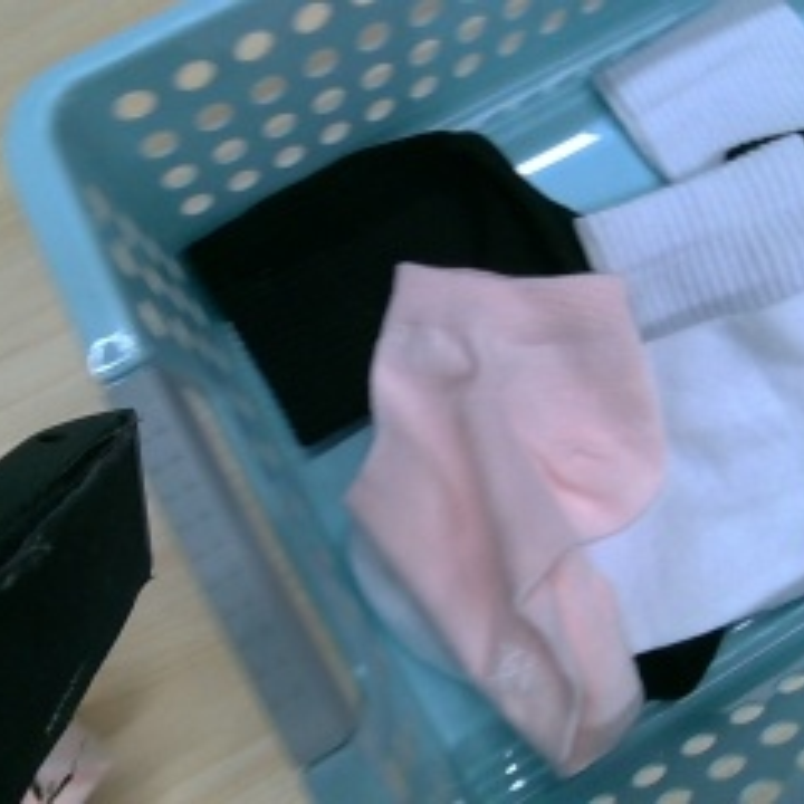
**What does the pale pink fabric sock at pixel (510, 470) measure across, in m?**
Somewhere near 0.076 m.

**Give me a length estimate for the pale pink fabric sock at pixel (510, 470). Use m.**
About 0.110 m, I think.

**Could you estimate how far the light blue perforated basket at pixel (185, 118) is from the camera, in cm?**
Approximately 17.5 cm.

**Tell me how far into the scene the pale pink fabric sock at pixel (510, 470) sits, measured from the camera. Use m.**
I'd estimate 0.193 m.

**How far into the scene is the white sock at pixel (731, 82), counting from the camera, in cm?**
Roughly 23.2 cm.

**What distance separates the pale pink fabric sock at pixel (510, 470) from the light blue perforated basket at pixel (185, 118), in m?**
Looks like 0.120 m.

